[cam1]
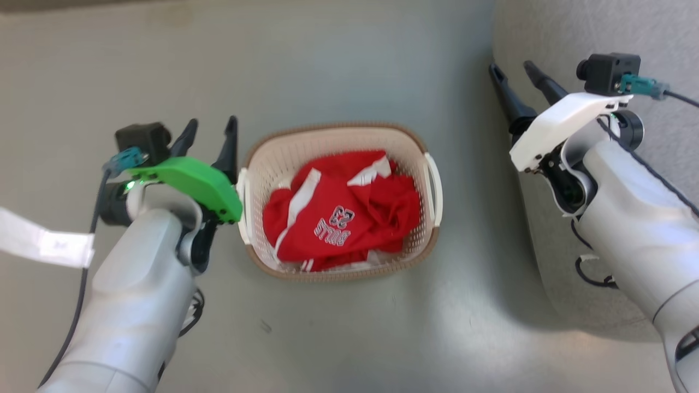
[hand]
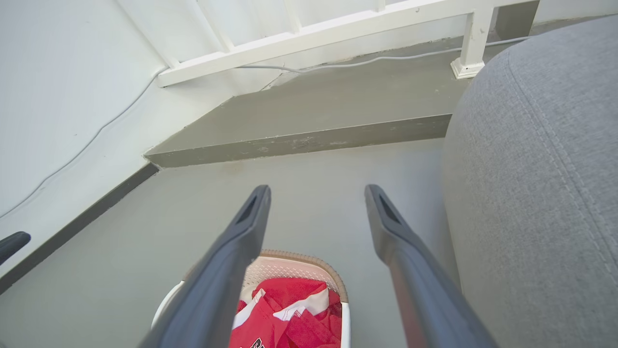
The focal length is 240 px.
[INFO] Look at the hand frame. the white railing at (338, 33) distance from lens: 546 mm
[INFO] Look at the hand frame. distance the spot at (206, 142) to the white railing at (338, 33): 493 mm
